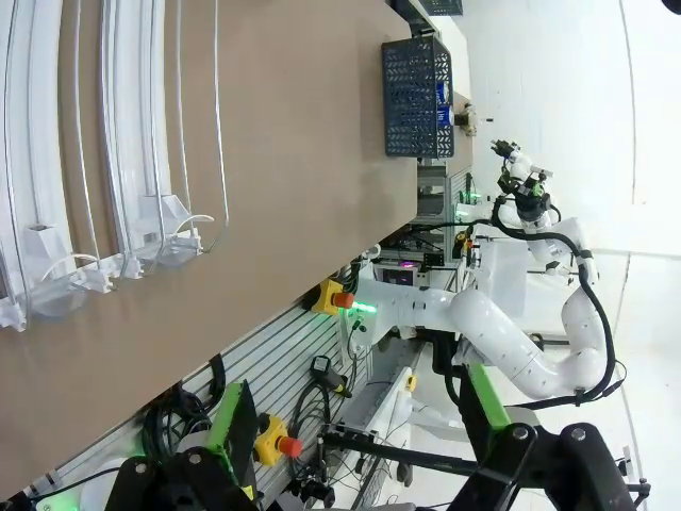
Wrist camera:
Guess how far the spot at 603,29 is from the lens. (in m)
Roughly 3.166 metres
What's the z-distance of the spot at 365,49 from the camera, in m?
Roughly 0.715 metres
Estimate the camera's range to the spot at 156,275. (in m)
Roughly 0.347 metres
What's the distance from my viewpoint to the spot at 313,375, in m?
Roughly 0.938 metres
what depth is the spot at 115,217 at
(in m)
Roughly 0.290 metres
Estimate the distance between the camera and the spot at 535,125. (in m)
Roughly 4.003 metres
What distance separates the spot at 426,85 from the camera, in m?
Roughly 0.761 metres
